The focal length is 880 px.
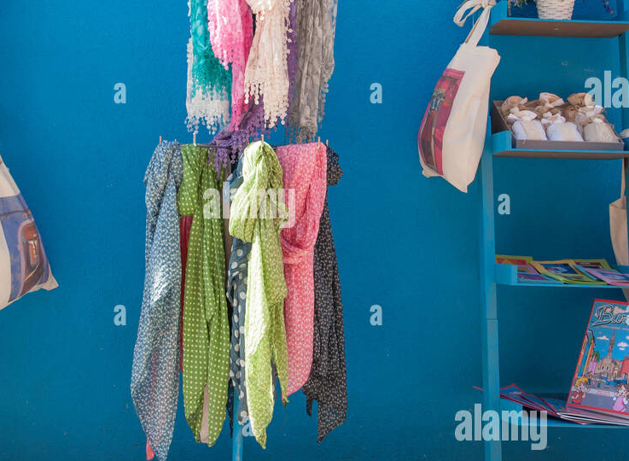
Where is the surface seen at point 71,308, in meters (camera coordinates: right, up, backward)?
(-0.93, -0.30, -3.29)

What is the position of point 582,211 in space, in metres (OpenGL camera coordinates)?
(1.03, 0.07, -3.49)

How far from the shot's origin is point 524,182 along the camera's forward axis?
136 inches

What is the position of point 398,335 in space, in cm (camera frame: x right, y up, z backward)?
(32, -40, -342)

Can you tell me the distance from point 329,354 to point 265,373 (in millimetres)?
330

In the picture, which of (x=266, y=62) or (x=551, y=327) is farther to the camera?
(x=551, y=327)

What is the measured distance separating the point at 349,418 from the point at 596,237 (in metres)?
1.19

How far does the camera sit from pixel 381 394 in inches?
134

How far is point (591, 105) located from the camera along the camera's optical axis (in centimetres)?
321

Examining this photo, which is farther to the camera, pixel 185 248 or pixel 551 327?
pixel 551 327

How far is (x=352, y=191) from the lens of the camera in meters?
3.39

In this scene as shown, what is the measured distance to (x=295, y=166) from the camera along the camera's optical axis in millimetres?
2765

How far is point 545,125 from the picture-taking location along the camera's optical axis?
3156 mm

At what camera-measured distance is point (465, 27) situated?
341 centimetres

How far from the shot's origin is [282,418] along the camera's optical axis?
335cm

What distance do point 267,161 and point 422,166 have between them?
2.86 ft

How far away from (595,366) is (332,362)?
945 millimetres

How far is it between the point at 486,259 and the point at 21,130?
5.82 ft

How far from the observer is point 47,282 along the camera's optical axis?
3146mm

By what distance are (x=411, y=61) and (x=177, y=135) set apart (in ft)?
3.07
